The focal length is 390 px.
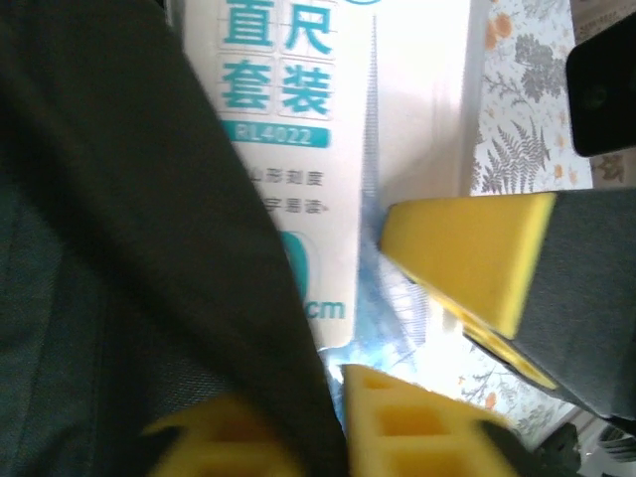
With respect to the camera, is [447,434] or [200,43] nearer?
[447,434]

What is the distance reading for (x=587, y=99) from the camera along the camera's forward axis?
140 mm

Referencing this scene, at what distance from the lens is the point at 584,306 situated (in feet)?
0.29

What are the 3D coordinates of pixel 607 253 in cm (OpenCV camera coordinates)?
(6.7, 0.3, 8.9)

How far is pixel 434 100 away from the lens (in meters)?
0.11

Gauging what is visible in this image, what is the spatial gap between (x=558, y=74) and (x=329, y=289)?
618mm

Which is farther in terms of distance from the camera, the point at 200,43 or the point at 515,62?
the point at 515,62

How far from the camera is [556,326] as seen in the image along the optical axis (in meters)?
0.09

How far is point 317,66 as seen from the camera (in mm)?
96

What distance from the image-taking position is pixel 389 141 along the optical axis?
103 millimetres

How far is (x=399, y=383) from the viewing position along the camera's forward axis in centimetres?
7.8

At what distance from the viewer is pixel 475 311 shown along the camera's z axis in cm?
8.8

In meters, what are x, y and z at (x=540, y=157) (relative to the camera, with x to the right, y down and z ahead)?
(0.298, -0.111, 0.523)

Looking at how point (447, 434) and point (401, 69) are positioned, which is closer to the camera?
point (447, 434)

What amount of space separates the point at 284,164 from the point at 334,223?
1.9cm

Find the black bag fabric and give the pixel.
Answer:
(109, 248)

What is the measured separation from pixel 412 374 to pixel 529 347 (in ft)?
0.10

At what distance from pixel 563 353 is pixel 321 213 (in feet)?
0.22
